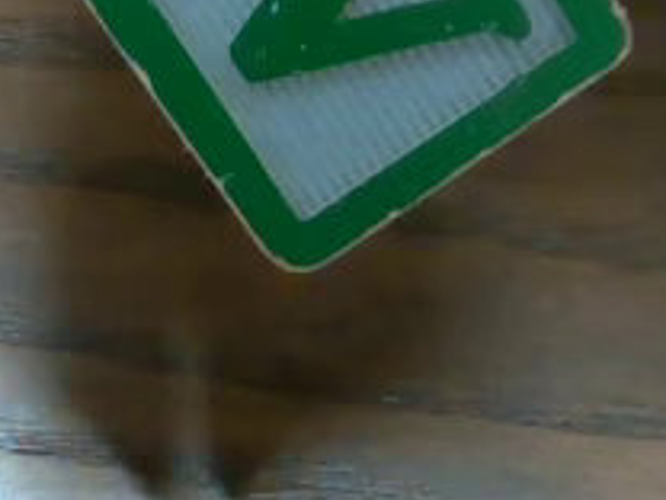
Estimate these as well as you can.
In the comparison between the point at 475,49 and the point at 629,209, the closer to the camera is the point at 475,49.
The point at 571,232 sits 4.3 in from the camera.
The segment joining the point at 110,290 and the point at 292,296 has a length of 0.7 in.
